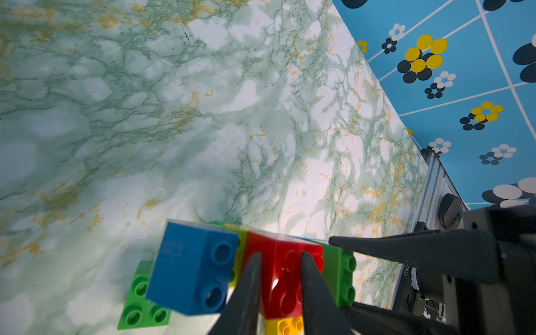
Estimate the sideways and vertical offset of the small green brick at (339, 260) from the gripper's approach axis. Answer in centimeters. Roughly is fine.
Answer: 4 centimeters to the right, 2 centimeters down
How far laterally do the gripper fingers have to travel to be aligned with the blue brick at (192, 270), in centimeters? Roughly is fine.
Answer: 4 centimeters to the left
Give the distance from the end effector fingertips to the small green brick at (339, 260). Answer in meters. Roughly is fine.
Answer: 0.05 meters
